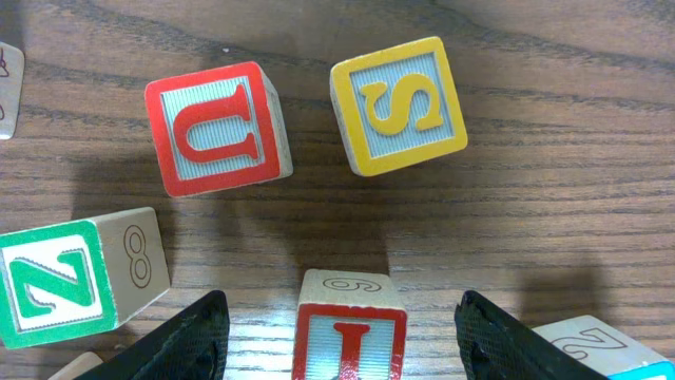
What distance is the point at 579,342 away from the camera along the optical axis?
10.9cm

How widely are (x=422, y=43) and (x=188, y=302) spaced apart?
111mm

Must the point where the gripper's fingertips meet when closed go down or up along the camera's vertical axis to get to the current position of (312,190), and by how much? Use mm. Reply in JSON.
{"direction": "up", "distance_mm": 34}

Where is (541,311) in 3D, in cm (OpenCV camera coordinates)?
(7.3, 4.4, 12.3)

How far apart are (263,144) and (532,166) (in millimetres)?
93

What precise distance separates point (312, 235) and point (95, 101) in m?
0.09

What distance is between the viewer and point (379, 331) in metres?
0.09

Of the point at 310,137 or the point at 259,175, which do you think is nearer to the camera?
the point at 259,175

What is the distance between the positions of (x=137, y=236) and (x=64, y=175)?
0.04 m

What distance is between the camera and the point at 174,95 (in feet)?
0.28

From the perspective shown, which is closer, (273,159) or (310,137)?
(273,159)

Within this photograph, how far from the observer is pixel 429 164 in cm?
11.9

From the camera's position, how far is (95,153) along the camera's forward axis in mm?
115

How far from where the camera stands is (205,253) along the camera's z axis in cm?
11.8

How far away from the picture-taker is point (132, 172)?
0.379ft

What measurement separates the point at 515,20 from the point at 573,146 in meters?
0.05

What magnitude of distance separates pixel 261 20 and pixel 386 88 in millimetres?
56

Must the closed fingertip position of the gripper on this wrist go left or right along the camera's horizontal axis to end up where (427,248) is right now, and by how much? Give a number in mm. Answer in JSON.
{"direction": "right", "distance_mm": 32}

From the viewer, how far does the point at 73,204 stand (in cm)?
11.6

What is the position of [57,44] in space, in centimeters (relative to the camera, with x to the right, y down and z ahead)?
(-9.4, -4.8, 11.3)

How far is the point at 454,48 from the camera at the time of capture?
0.12 m

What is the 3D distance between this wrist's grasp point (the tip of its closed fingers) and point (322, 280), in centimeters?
1.4

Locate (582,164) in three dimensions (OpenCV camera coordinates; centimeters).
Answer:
(8.6, -0.9, 12.1)

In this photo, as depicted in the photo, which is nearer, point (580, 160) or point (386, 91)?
point (386, 91)

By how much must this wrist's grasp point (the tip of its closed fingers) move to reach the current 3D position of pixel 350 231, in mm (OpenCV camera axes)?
(5, -19, 24)
